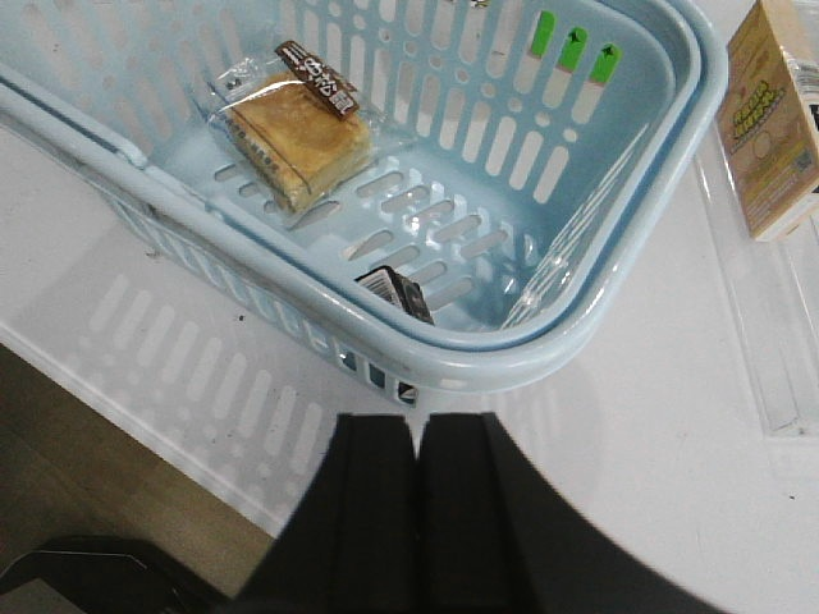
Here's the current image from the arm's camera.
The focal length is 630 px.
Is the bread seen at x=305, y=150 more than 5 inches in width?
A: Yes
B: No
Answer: B
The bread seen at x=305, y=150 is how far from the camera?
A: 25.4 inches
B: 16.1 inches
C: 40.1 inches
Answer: B
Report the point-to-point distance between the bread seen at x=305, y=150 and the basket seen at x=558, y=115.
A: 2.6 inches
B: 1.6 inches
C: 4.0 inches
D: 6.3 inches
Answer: D
